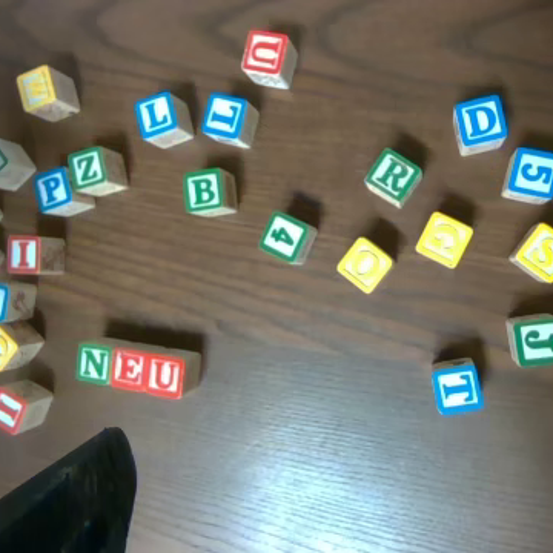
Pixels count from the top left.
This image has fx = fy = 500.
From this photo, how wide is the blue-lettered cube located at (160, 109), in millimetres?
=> 38 mm
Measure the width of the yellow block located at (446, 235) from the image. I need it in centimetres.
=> 3.1 cm
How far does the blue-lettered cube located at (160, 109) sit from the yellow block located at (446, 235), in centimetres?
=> 23.3 cm
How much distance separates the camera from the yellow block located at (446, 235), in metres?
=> 0.340 m
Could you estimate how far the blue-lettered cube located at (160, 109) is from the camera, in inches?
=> 14.8 in
